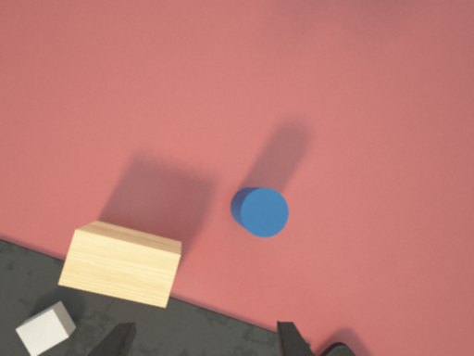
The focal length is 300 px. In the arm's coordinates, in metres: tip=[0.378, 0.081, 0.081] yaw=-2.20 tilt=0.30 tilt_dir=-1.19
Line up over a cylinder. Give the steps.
Cylinder: at (260, 210)
Going straight down, the gripper lands at: (195, 248)
Gap right in the image ≈ 0.038 m
Gap up in the image ≈ 0.030 m
Image right, in the arm's axes = (cos(yaw), sin(yaw)) = (cos(-2.20), sin(-2.20)) = (-0.589, -0.808)
Image up, in the arm's axes = (-sin(yaw), cos(yaw)) = (0.808, -0.589)
Move = gap right × image right + gap up × image up = 0.038 × (-0.589, -0.808) + 0.030 × (0.808, -0.589) = (0.002, -0.048) m
Target = tip + move = (0.378, 0.081) + (0.002, -0.048) = (0.380, 0.033) m
Length of the move = √(0.002² + (-0.048)²) = 0.048 m
Already lined up (within 0.02 m)? 0.048 ≥ 0.02, so no
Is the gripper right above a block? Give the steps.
Block: at (121, 263)
Going straight down, the gripper lands at: (195, 248)
Gap right in the image ≈ -0.043 m
Gap up in the image ≈ 0.001 m
Image right, in the arm's axes = (cos(yaw), sin(yaw)) = (cos(-2.20), sin(-2.20)) = (-0.589, -0.808)
Image up, in the arm's axes = (-sin(yaw), cos(yaw)) = (0.808, -0.589)
Move = gap right × image right + gap up × image up = -0.043 × (-0.589, -0.808) + 0.001 × (0.808, -0.589) = (0.026, 0.034) m
Target = tip + move = (0.378, 0.081) + (0.026, 0.034) = (0.404, 0.115) m
Length of the move = √(0.026² + 0.034²) = 0.043 m
Lined up (within 0.02 m)? 0.043 ≥ 0.02, so no
